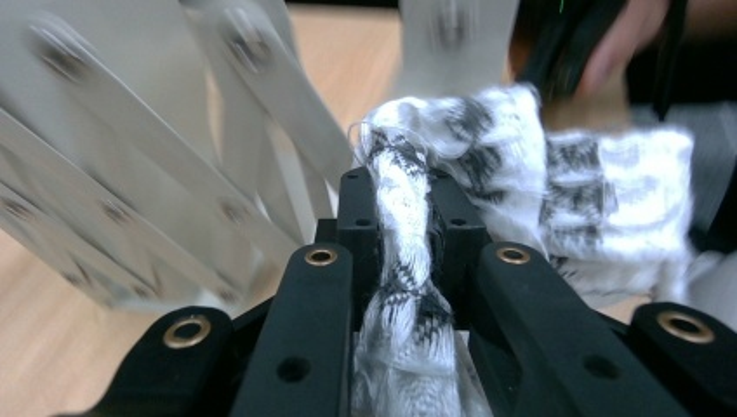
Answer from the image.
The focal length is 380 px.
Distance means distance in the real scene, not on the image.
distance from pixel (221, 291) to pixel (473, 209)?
About 156 millimetres.
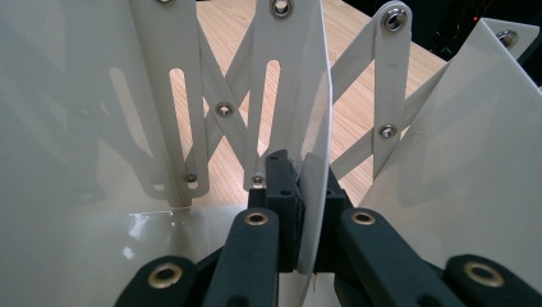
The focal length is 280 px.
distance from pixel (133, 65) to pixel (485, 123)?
About 128 millimetres.
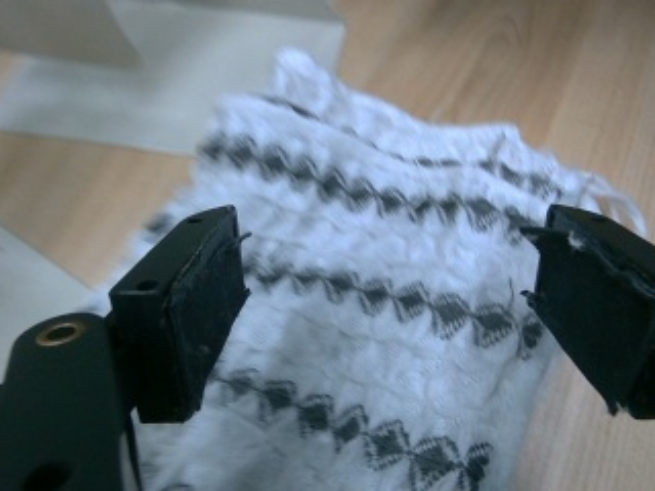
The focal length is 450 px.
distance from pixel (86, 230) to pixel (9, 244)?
About 26 millimetres.
